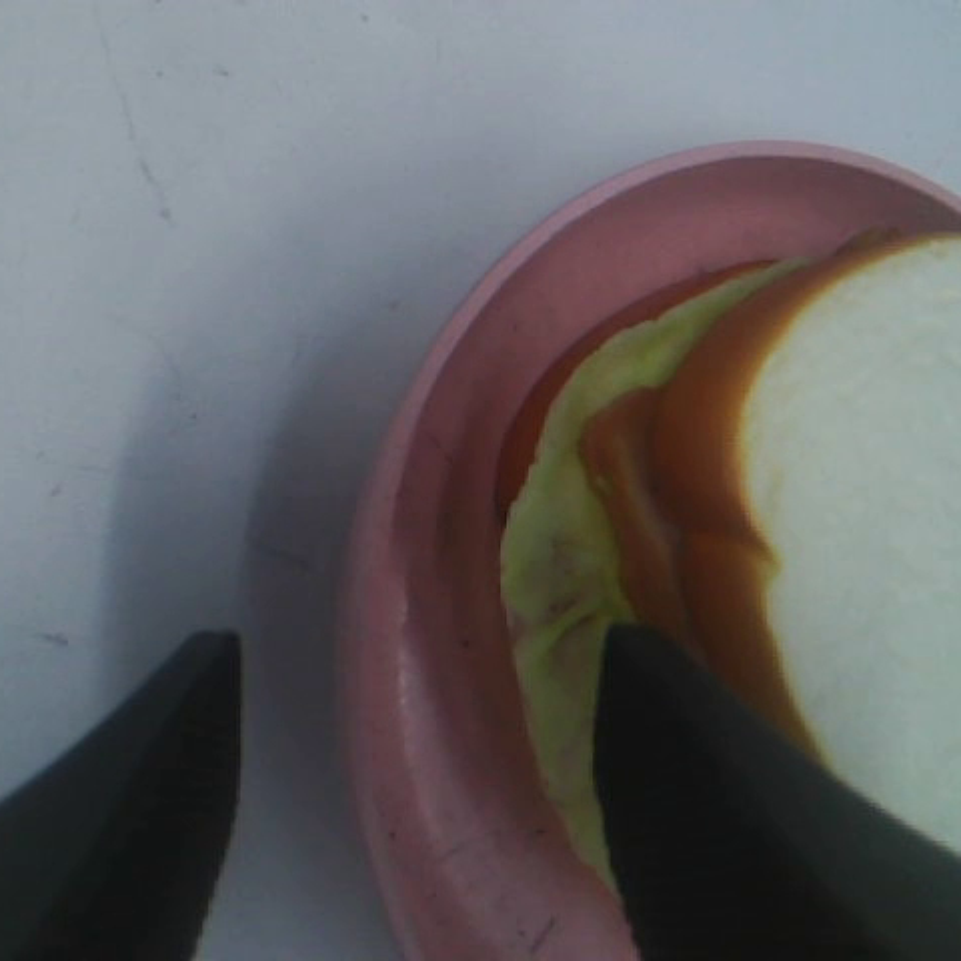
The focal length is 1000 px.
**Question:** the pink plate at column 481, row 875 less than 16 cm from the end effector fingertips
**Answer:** yes

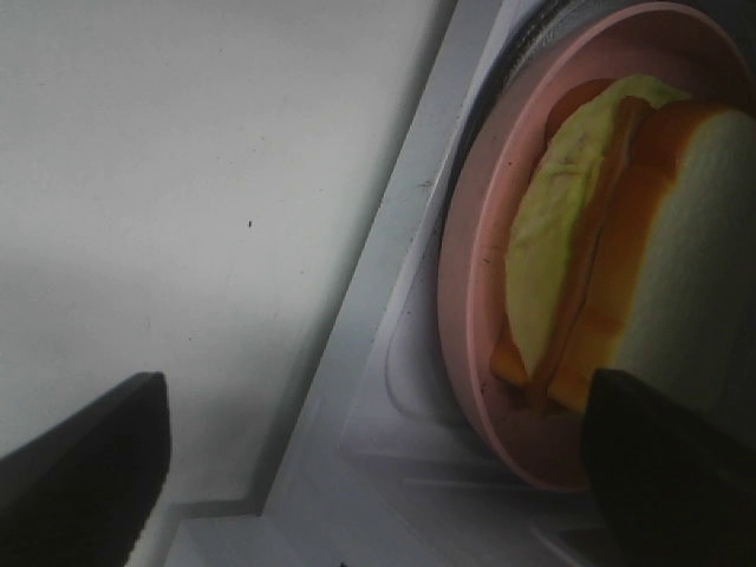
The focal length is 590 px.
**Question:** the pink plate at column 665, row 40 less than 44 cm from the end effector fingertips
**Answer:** yes

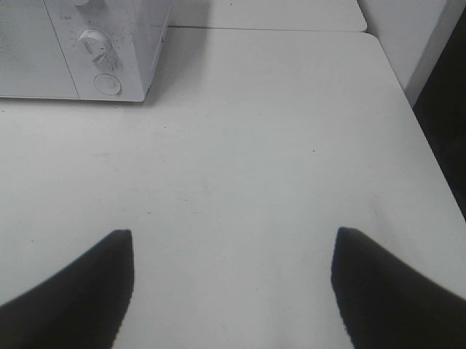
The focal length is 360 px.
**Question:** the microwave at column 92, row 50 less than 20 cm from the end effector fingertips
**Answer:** no

